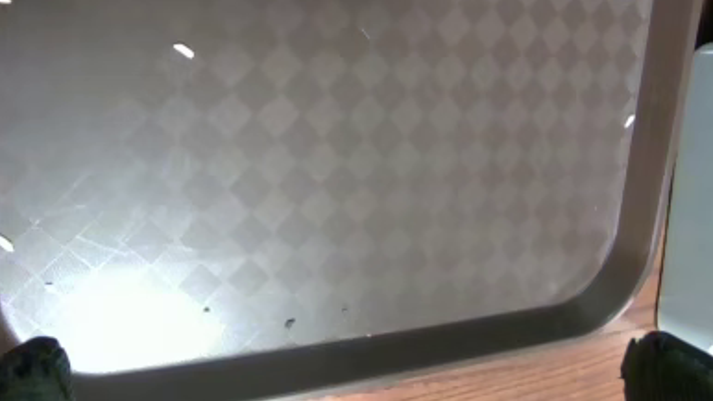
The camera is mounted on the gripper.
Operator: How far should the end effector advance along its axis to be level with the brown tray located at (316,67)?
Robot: 14 cm
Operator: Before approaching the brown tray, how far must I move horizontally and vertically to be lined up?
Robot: 1 cm to the left / 0 cm up
